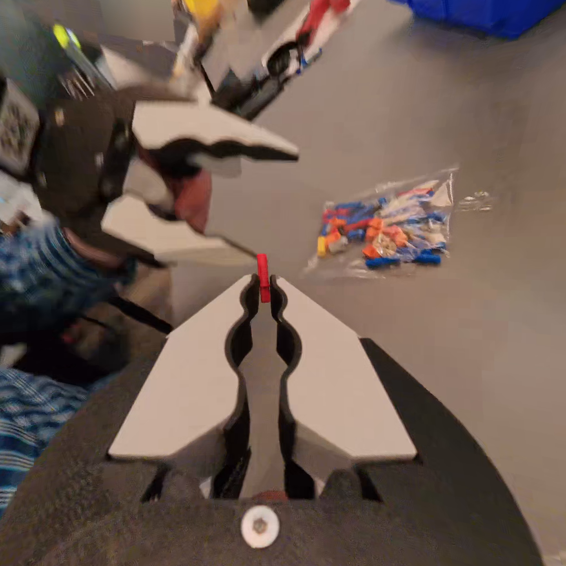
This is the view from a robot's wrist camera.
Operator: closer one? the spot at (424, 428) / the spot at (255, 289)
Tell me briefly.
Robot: The spot at (424, 428), I think.
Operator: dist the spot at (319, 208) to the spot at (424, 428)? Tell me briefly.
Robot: 10.7 inches
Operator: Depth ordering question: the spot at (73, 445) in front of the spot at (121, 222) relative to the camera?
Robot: yep
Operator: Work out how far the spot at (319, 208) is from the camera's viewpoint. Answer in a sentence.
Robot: Its depth is about 12.6 inches.
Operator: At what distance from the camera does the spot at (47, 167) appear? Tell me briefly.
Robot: 7.7 inches or so.
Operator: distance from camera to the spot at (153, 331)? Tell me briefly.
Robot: Roughly 70.5 inches from the viewpoint.
